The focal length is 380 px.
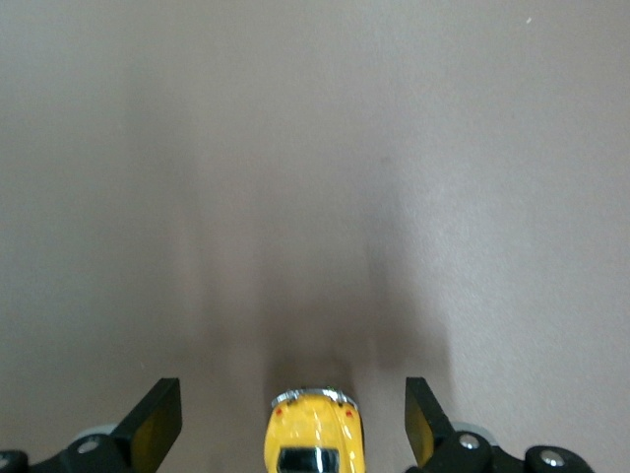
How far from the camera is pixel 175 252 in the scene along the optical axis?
205mm

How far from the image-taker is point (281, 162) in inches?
7.89

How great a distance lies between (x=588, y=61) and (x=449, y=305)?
13.4cm

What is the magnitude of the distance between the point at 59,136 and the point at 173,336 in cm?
13.6

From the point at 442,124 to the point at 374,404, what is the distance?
0.465 feet

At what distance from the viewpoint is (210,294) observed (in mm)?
200

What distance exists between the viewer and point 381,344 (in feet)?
0.612

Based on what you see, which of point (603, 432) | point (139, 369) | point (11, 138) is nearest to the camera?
point (603, 432)

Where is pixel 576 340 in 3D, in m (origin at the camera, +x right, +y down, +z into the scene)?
(0.119, 0.046, 0.174)

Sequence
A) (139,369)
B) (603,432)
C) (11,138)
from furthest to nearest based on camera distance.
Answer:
(11,138), (139,369), (603,432)

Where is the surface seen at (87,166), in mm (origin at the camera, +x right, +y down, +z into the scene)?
(-132, -43, 217)

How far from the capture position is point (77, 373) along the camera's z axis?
0.208 meters

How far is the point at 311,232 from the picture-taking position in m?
0.195

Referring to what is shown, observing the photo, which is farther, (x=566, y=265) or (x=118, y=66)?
(x=118, y=66)

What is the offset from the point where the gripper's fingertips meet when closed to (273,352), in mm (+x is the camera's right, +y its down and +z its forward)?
(-12, -6, 29)

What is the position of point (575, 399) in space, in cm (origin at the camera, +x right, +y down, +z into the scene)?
(11.7, 7.2, 17.2)

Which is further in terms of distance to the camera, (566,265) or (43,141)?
(43,141)

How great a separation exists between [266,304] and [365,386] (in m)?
0.064

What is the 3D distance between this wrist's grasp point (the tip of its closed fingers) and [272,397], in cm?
3.5

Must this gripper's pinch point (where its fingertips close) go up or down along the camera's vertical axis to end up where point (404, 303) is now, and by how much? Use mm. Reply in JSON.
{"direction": "up", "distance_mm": 32}

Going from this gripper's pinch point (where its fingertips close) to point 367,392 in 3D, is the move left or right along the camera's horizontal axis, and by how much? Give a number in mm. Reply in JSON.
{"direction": "right", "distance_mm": 35}

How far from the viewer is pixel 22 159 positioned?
22.4 centimetres

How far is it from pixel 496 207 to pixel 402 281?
58 millimetres

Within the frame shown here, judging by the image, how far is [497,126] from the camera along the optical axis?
0.609 feet

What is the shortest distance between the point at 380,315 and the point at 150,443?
0.111 m

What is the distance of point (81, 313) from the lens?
210 millimetres

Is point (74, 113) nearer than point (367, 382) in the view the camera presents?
No
